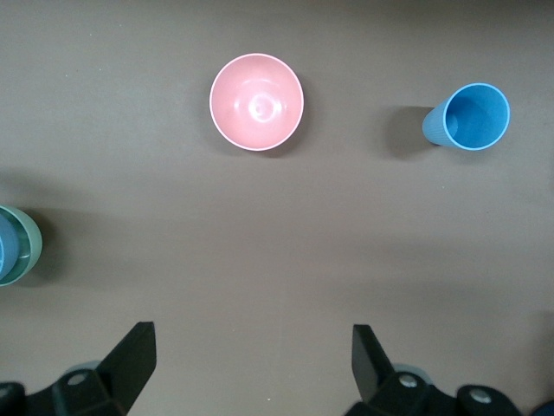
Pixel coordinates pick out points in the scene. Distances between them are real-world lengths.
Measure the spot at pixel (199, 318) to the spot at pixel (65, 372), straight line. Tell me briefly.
Approximately 27.7 centimeters.
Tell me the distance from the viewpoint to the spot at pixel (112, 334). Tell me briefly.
Around 59.5 centimeters.
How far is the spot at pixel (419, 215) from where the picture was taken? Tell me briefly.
Maybe 54.4 centimeters.
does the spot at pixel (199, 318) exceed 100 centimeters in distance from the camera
no
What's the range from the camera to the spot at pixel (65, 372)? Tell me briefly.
Around 60.9 centimeters.
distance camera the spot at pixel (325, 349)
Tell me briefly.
58.2 centimeters, roughly.
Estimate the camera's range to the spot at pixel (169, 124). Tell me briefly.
Close to 54.1 centimeters.
